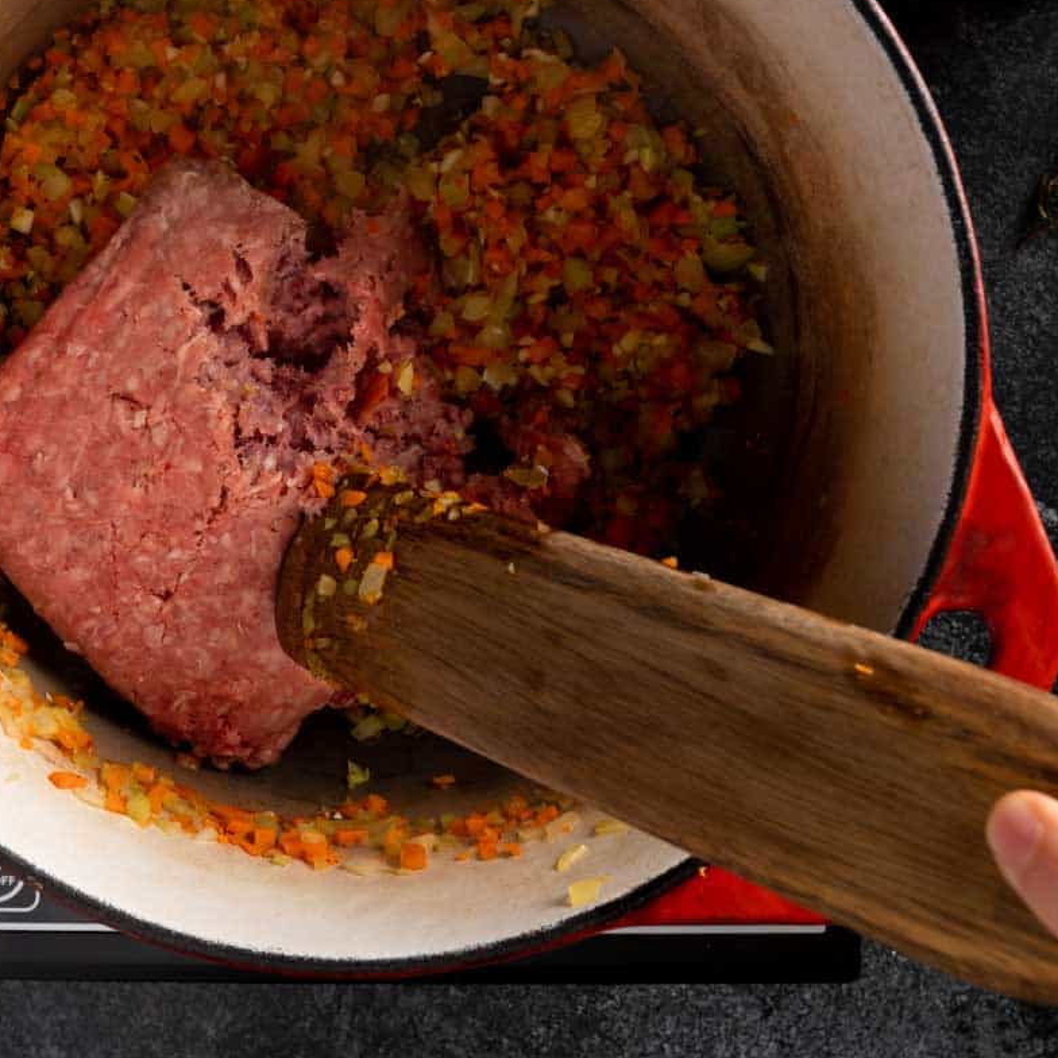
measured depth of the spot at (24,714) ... 20.0 inches
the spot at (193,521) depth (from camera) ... 19.5 inches
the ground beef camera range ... 19.3 inches
